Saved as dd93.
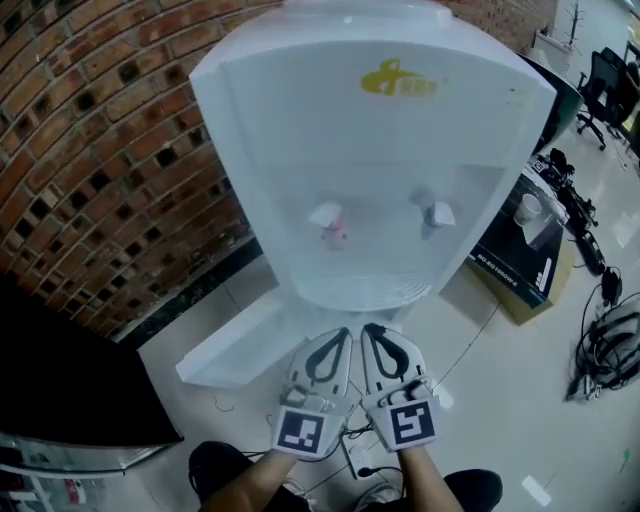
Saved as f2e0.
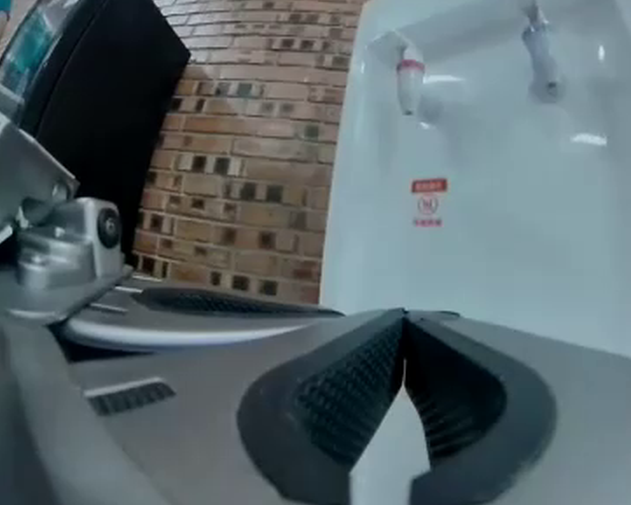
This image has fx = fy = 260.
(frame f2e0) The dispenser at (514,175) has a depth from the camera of 0.147 m.
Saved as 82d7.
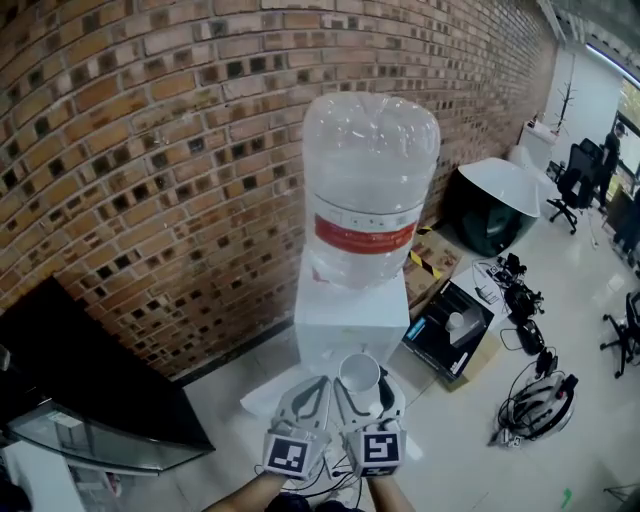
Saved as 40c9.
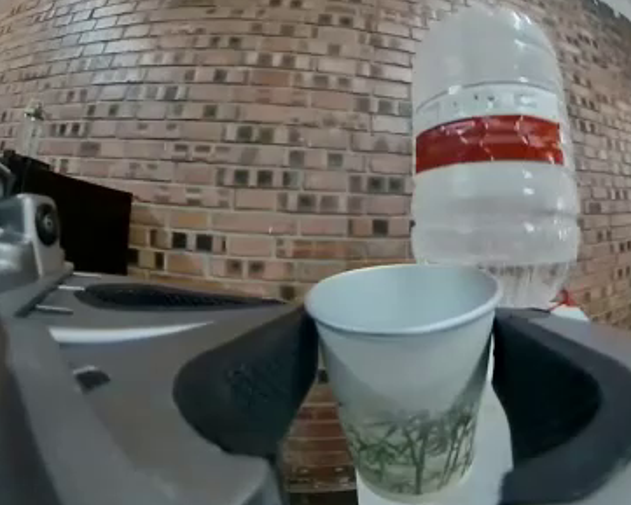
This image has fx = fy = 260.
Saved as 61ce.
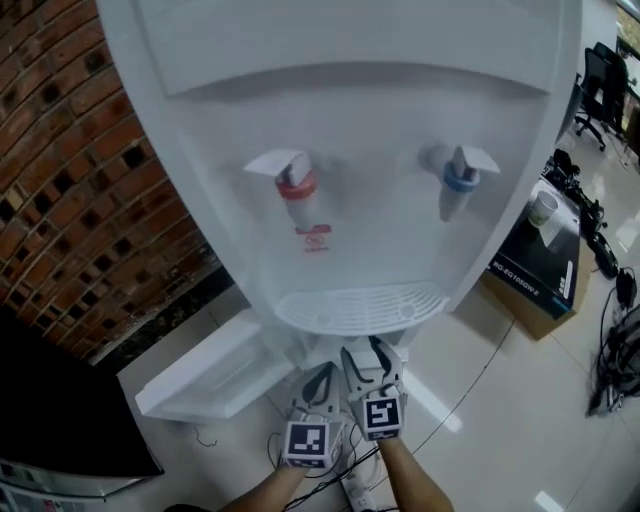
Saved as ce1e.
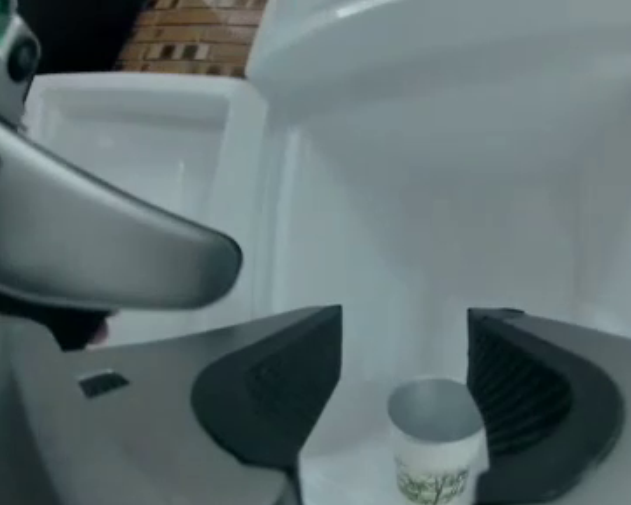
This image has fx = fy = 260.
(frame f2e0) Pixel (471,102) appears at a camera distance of 0.170 m.
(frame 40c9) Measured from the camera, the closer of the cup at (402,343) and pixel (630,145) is the cup at (402,343).
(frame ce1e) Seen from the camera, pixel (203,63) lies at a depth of 0.583 m.
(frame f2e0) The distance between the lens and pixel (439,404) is 0.090 m.
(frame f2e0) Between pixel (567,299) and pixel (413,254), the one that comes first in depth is pixel (567,299).
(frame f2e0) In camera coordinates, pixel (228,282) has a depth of 0.722 m.
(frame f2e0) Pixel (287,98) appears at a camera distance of 0.675 m.
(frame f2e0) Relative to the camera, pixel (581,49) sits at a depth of 0.089 m.
